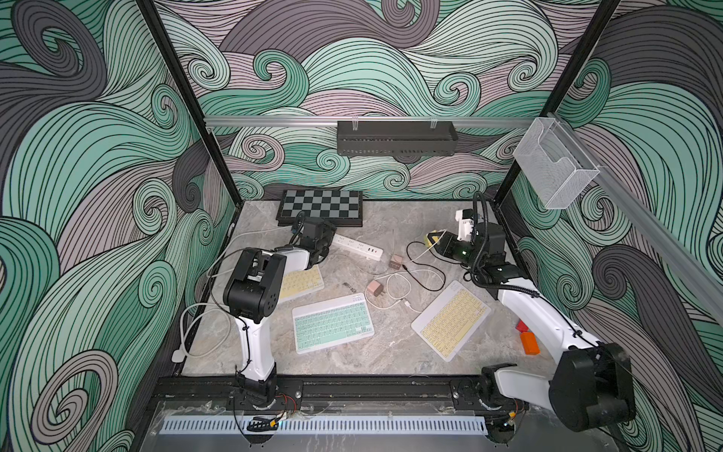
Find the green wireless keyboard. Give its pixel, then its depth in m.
(327, 323), 0.880 m
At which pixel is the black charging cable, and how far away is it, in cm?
(413, 242), 108.6 cm
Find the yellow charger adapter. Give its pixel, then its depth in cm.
(427, 244), 82.5 cm
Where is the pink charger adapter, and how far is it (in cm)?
(375, 287), 94.3 cm
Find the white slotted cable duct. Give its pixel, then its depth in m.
(199, 425), 0.712 m
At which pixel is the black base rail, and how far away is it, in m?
(313, 392), 0.765 m
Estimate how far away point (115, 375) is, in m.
0.642
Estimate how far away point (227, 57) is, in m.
0.830
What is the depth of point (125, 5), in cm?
67.7
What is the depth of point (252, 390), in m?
0.651
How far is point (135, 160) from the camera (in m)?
0.699
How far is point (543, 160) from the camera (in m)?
0.820
